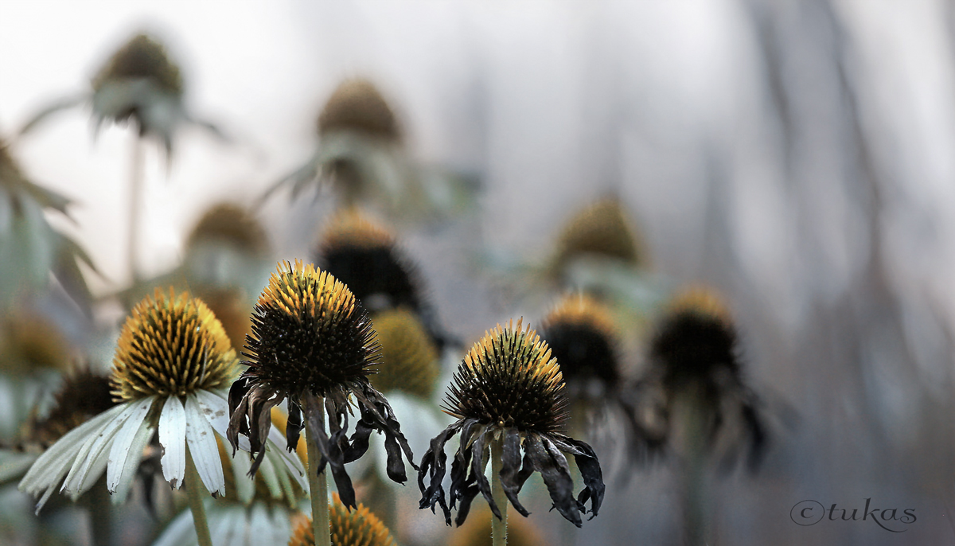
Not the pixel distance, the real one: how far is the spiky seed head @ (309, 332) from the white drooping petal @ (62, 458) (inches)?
3.1 inches

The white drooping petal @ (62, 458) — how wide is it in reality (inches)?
0.3 inches

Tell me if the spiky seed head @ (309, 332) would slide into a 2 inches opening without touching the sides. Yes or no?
yes

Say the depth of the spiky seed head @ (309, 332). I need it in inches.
8.5 inches

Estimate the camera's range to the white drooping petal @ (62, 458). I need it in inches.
9.2 inches

